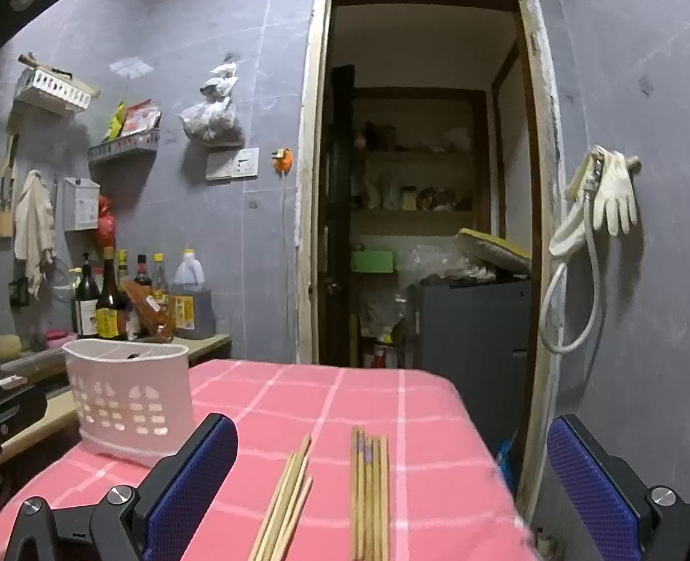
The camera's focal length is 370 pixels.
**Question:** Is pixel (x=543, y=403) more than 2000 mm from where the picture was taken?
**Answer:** No

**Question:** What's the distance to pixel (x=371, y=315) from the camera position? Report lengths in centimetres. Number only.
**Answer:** 228.0

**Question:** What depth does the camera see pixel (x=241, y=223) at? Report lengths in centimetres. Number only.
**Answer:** 104.4

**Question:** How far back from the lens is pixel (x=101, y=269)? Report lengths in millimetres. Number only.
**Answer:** 1019

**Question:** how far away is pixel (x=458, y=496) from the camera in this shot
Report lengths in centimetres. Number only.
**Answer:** 28.4

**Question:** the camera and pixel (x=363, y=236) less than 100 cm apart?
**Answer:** No

